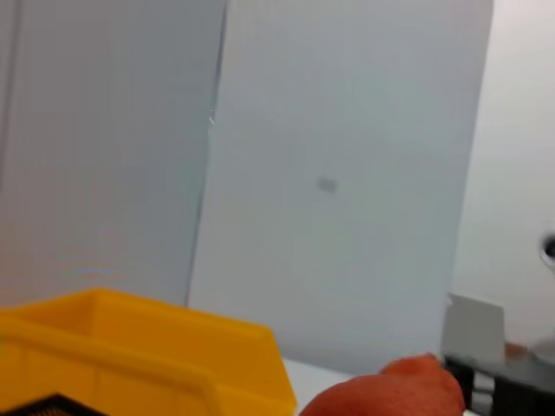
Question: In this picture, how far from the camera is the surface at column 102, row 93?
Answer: 58.1 centimetres, roughly.

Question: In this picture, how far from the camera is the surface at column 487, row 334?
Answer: 158.5 centimetres, roughly.

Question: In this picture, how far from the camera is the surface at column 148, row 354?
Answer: 36.8 centimetres, roughly.

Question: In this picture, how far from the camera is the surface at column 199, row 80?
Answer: 78.7 centimetres, roughly.

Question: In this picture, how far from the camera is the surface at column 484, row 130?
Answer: 204.8 centimetres, roughly.

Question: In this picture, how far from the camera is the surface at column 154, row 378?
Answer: 36.6 centimetres, roughly.

